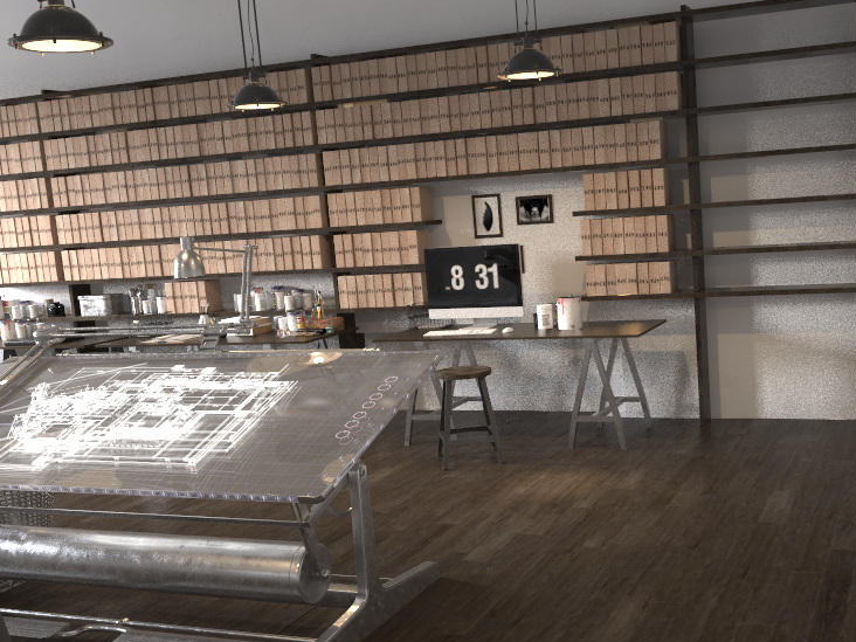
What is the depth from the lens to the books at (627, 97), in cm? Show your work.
Edges: (626, 76), (627, 115)
Real size parallel to the image plane ≈ 23.1 cm
Size in pixels = √((627 − 626)² + (115 − 76)²) = 39 px
Focal length ≈ 1040 px
Depth = focal length × real size / size in pixels = 1040 × 23.1 / 39 = 616.0 cm
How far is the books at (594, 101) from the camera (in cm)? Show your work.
Edges: (592, 79), (595, 118)
Real size parallel to the image plane ≈ 23.1 cm
Size in pixels = √((595 − 592)² + (118 − 79)²) = 39 px
Depth = focal length × real size / size in pixels = 1040 × 23.1 / 39 = 616.0 cm
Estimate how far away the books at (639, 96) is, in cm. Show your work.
Edges: (638, 75), (640, 113)
Real size parallel to the image plane ≈ 23.0 cm
Size in pixels = √((640 − 638)² + (113 − 75)²) = 38 px
Depth = focal length × real size / size in pixels = 1040 × 23.0 / 38 = 629.5 cm
